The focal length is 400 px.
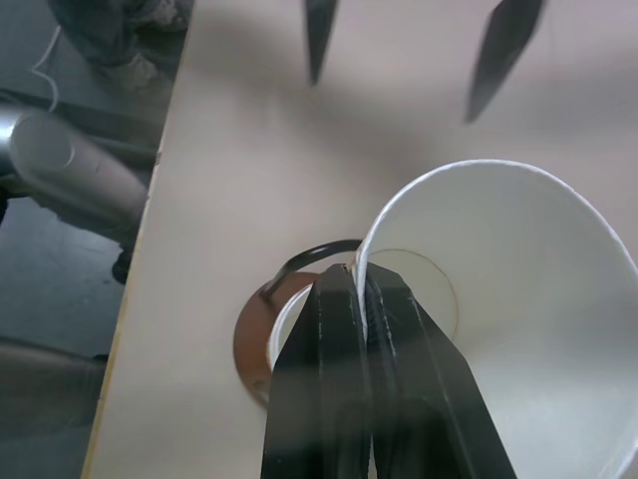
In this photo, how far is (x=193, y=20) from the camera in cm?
34.3

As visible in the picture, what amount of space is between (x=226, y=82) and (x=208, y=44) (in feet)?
0.130

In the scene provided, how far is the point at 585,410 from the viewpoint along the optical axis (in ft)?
0.302

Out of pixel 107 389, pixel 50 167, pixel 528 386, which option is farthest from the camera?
pixel 50 167

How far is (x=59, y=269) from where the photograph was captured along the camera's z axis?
955 millimetres

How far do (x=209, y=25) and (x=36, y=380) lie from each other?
0.384 metres

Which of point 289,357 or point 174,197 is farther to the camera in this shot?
point 174,197

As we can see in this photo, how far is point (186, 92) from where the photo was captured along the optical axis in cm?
32.5

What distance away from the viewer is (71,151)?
38.4cm

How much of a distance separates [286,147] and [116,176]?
22.8 cm

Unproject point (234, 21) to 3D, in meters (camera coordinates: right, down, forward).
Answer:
(-0.071, -0.196, 0.351)

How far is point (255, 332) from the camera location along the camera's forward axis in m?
0.281

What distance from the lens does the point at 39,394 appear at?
0.393 metres

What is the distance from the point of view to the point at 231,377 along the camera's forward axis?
0.895ft

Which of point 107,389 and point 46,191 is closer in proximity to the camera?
point 107,389

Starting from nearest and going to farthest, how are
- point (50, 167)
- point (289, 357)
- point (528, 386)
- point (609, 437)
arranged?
point (289, 357)
point (609, 437)
point (528, 386)
point (50, 167)

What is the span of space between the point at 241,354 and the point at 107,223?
28.8 cm

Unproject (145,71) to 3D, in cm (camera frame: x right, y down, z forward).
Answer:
(-46.1, -45.9, 106.5)

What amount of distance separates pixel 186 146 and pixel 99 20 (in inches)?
30.96

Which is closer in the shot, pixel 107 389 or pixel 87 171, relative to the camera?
pixel 107 389

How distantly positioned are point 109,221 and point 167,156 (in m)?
0.202

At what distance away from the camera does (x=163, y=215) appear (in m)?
0.296

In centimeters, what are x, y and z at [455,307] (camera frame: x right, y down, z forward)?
(5.2, 2.5, 14.5)
